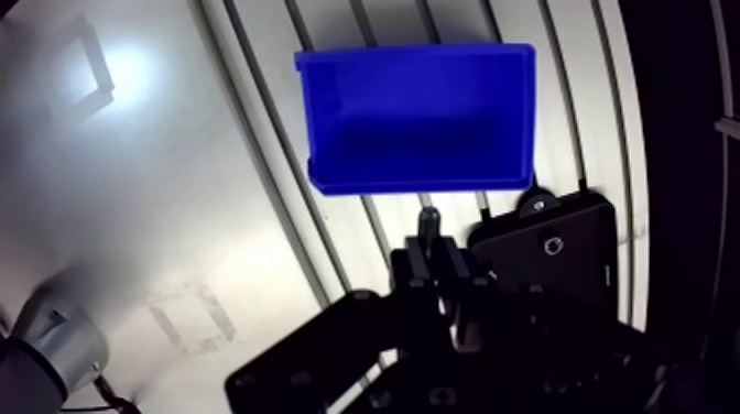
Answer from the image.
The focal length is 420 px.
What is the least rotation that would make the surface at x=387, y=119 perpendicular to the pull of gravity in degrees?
4°
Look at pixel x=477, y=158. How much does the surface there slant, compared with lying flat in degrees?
81°
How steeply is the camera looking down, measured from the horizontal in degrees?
67°
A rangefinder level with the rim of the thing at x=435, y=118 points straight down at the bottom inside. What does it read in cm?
6.8 cm
